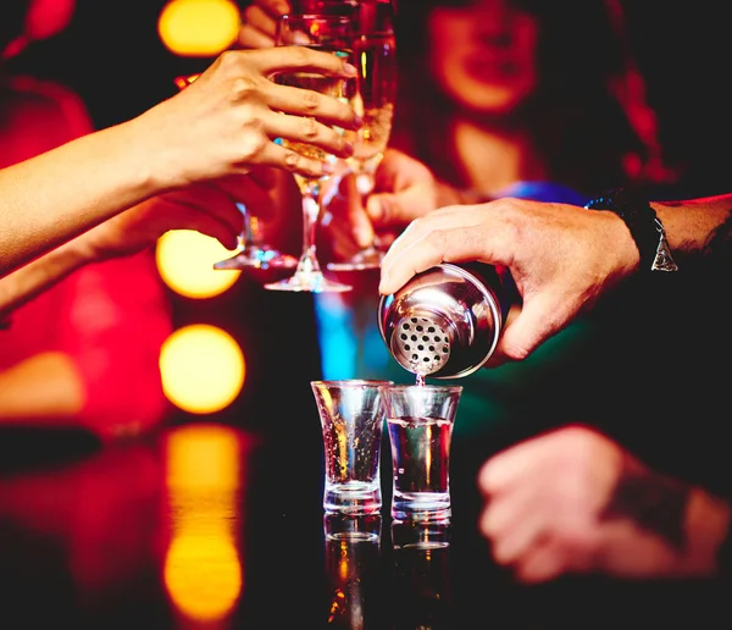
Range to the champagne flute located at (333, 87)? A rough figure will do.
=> approx. 87 cm
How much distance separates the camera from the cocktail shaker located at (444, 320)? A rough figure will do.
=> approx. 76 cm
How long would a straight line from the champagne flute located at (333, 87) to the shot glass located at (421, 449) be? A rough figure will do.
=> approx. 26 cm
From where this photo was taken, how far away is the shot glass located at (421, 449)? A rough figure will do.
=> approx. 74 cm
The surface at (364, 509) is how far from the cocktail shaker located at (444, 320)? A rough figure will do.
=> approx. 12 cm
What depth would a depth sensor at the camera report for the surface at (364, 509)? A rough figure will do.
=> approx. 78 cm
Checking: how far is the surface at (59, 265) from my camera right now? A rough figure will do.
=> approx. 109 cm
